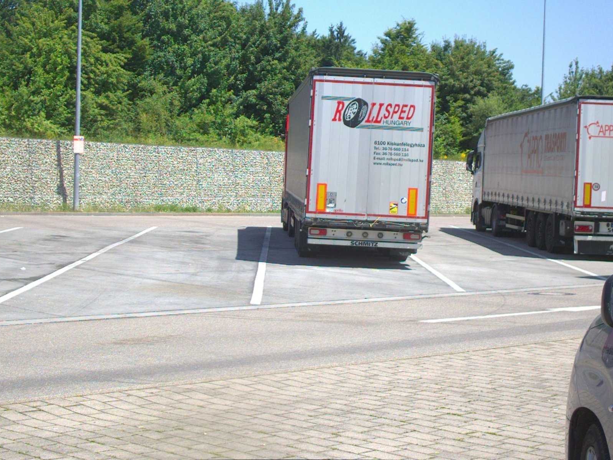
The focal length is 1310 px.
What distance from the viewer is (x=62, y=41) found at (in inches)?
2013

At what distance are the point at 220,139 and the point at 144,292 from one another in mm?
36900

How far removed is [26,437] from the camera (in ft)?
24.8

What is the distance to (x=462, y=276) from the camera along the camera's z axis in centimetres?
2548

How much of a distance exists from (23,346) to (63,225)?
83.1ft

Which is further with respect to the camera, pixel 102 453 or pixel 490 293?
pixel 490 293

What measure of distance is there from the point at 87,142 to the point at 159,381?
37855 millimetres

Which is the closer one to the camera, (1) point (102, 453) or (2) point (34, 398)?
(1) point (102, 453)

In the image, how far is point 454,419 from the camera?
28.0ft

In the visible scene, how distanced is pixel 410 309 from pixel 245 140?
39.8 metres

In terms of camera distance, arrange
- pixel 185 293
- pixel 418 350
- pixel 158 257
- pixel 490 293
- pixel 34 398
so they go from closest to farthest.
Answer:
pixel 34 398, pixel 418 350, pixel 185 293, pixel 490 293, pixel 158 257

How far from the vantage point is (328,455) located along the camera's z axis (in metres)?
7.28

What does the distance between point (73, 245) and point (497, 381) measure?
20.5 m

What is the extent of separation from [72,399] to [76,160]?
134ft

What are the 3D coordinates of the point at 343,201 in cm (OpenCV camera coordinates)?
(74, -58, 2669)

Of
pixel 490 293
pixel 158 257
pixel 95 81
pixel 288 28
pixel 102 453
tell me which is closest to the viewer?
pixel 102 453

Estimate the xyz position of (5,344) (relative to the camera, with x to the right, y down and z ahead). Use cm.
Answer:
(-306, 116, 1332)

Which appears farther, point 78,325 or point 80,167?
point 80,167

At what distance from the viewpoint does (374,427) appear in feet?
26.9

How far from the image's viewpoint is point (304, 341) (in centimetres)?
1390

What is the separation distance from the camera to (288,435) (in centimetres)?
783

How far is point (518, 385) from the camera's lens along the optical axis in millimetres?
10091

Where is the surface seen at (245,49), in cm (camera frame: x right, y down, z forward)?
(-273, -802, 5876)
